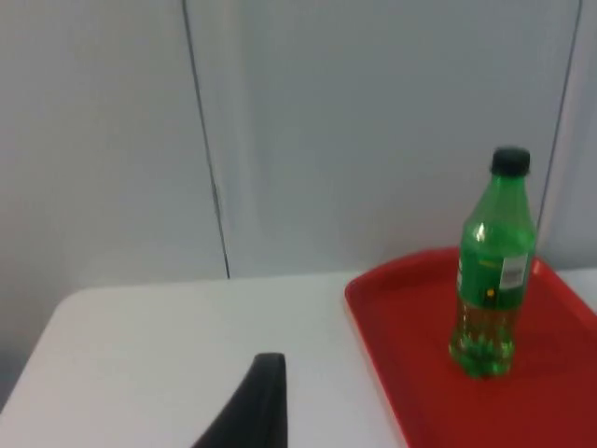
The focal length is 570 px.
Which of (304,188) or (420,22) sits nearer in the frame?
(420,22)

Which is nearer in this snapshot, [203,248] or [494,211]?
[494,211]

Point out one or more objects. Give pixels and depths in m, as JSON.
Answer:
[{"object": "grey wall", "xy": [354, 120], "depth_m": 0.629}, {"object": "upright bottle", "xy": [493, 272], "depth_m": 0.493}]

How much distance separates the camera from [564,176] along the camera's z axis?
2.224 feet

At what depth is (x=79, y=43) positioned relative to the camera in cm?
57.5

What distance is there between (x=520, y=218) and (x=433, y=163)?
0.193m

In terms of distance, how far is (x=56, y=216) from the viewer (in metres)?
0.680

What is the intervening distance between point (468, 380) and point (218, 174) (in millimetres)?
349

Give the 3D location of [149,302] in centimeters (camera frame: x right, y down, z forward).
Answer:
(-18.8, 8.4, 70.6)

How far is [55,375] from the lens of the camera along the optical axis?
60.8 centimetres

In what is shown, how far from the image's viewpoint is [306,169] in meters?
0.658

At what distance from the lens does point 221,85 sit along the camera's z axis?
0.603m

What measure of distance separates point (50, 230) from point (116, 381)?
0.212m

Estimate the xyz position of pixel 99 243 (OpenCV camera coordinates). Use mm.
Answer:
(-248, 11, 703)

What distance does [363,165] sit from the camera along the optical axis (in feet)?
2.161

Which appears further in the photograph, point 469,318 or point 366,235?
point 366,235

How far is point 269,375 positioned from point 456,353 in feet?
1.680

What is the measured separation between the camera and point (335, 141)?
0.641m
